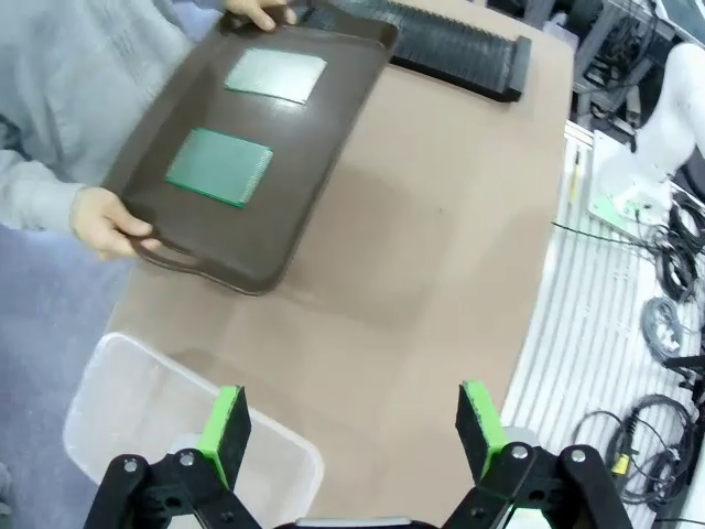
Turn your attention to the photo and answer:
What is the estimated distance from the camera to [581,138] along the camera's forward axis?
2.714 ft

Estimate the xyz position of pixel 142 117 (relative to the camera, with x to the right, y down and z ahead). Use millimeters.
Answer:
(-282, -202, 452)

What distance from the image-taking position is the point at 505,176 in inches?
24.66

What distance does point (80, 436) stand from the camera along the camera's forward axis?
1.382ft

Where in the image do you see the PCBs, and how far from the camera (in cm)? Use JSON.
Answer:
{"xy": [218, 165], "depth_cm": 43.3}

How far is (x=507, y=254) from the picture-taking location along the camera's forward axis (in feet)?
1.93

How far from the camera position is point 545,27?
1.61 m

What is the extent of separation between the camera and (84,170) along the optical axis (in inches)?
19.19

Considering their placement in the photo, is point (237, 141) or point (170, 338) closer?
point (237, 141)

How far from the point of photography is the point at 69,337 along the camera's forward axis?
1390 mm

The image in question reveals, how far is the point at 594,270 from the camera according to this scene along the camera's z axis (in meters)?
0.73

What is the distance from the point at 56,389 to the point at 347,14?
1.77m

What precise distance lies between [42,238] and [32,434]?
0.94 metres

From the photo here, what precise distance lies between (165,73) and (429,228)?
0.46 meters

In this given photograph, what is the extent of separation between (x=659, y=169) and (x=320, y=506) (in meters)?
0.86

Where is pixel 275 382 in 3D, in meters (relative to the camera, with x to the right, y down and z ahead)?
(-0.108, 0.158, 0.526)

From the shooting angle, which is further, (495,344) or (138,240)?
(495,344)

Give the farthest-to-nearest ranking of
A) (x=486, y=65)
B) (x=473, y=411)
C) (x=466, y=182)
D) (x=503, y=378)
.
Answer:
1. (x=486, y=65)
2. (x=466, y=182)
3. (x=503, y=378)
4. (x=473, y=411)
